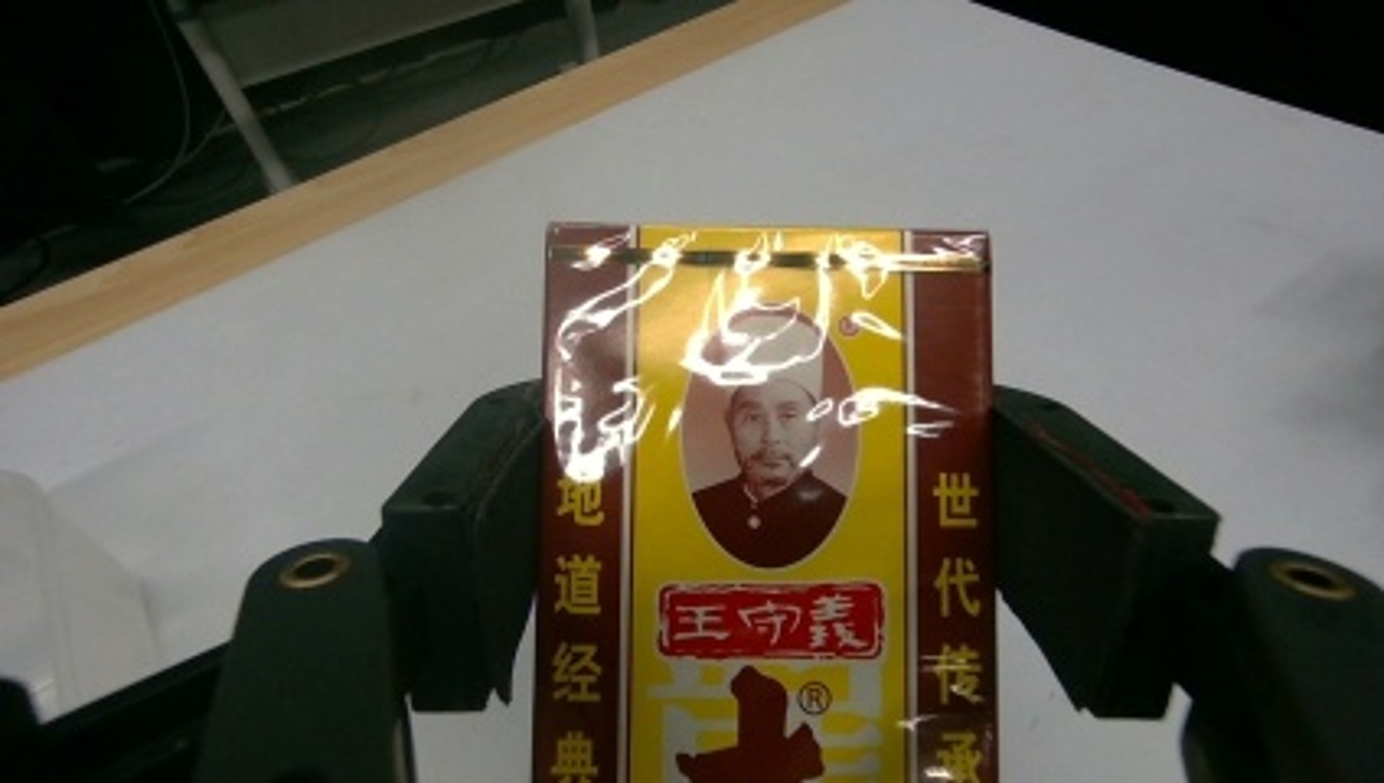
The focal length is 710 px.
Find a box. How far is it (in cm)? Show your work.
Position in the image: (765, 611)
Edge pixels: (543, 502), (987, 502)
Apparent span = 987 - 543 = 444 px
Actual span ≈ 5.1 cm
Distance from the camera = focal length × actual span / apparent span = 710 × 5.1 / 444 = 8.2 cm
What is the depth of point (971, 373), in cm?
8.4
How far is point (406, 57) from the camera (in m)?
1.638
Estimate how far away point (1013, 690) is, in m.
0.188
